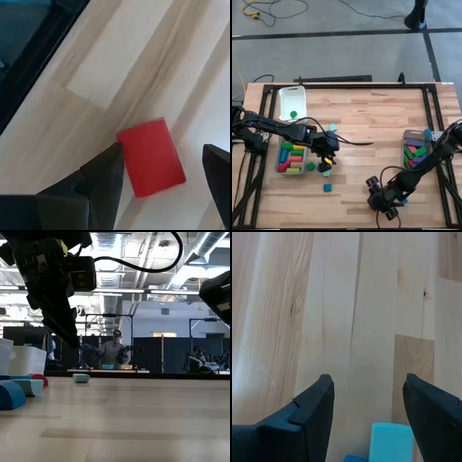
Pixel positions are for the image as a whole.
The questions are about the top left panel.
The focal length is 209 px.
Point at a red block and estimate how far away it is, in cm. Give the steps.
Position in the image: (151, 156)
Edge pixels: (139, 123), (161, 190)
Span in the image = sqrt((161 - 139)^2 + (190 - 123)^2) = 71 px
Physical span ≈ 3.9 cm
Depth = focal length * physical span / span in the image = 209 * 3.9 / 71 = 11.5 cm
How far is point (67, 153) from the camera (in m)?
0.135
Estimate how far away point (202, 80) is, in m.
0.141
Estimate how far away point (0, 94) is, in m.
0.142
